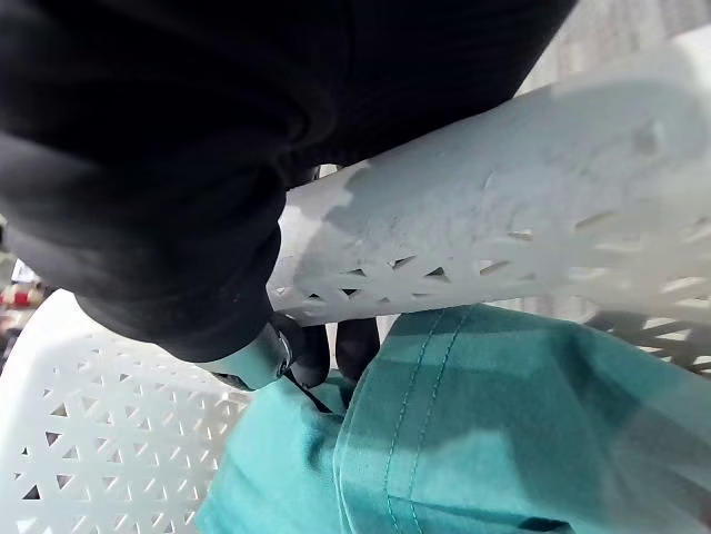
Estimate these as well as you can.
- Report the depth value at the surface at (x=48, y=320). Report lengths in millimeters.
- 138 mm
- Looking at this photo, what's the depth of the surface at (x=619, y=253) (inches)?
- 2.5 in
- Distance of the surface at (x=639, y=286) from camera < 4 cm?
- No
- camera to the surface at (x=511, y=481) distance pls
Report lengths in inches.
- 3.5 in
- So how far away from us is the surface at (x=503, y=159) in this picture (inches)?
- 2.4 in
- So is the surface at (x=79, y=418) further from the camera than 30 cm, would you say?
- No
